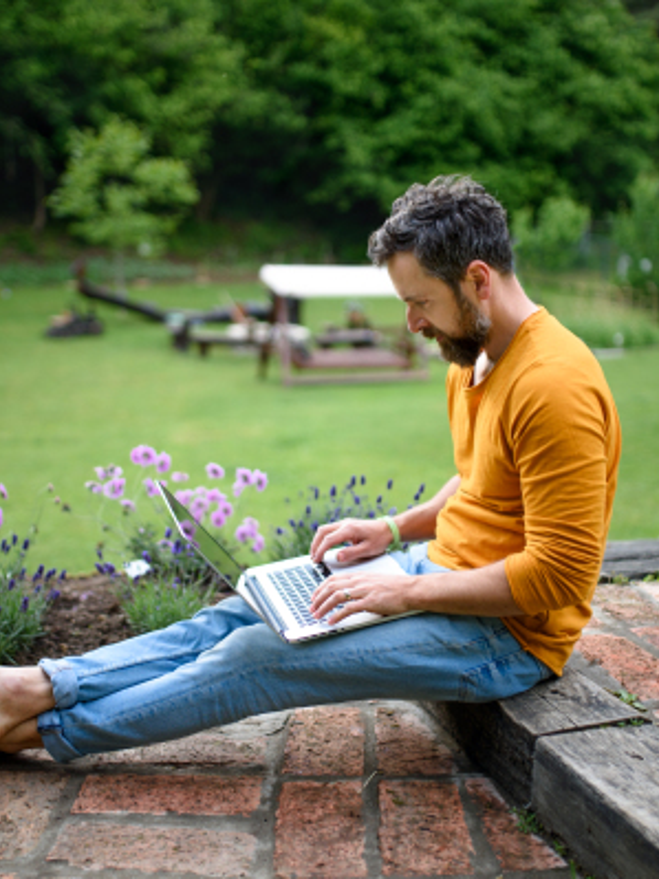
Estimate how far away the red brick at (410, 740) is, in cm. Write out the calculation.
Endpoints: (376, 750), (452, 750)
Real size ≈ 20.8 cm
Size in pixels = 452 - 376 = 76 px
Focal length ≈ 880 px
Distance = focal length * real size / size in pixels = 880 * 20.8 / 76 = 240.8 cm
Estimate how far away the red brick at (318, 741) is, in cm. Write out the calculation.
Endpoints: (286, 740), (364, 740)
Real size ≈ 21.5 cm
Size in pixels = 364 - 286 = 78 px
Distance = focal length * real size / size in pixels = 880 * 21.5 / 78 = 242.6 cm
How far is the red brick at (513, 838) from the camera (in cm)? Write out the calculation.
Endpoints: (467, 778), (552, 869)
Real size ≈ 28.1 cm
Size in pixels = sqrt((552 - 467)^2 + (869 - 778)^2) = 125 px
Distance = focal length * real size / size in pixels = 880 * 28.1 / 125 = 197.8 cm
